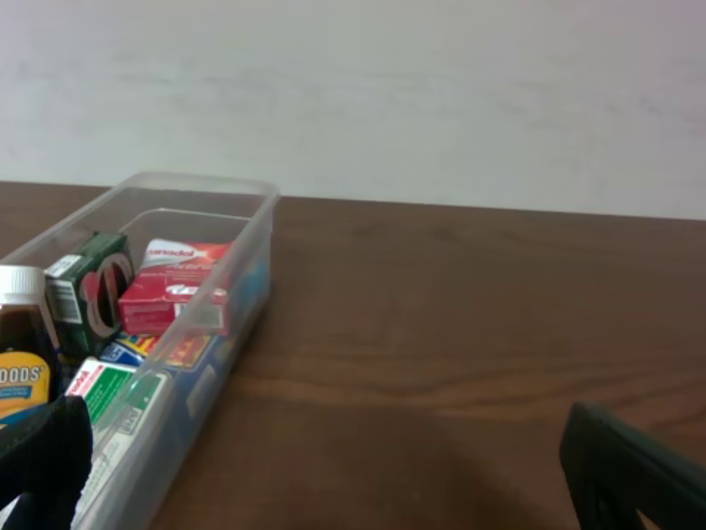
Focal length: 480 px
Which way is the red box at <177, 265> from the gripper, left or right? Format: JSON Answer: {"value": "left"}
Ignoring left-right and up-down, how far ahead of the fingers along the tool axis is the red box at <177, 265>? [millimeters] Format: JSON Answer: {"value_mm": 236}
